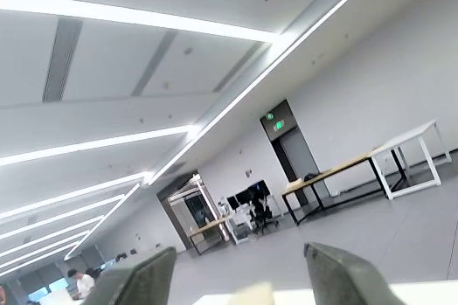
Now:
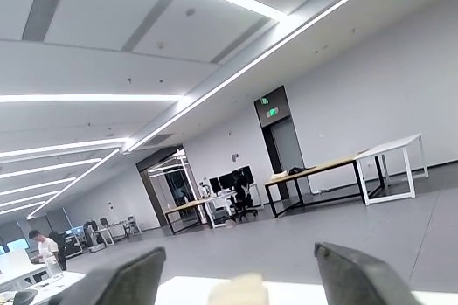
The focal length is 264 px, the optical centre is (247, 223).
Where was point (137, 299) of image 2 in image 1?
on the gripper
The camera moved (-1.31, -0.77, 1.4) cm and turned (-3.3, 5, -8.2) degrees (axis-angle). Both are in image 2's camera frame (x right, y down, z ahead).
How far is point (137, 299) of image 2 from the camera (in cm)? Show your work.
Same point in image 1: it moves with the camera, so can't triangulate
Depth ≈ 7.6 cm
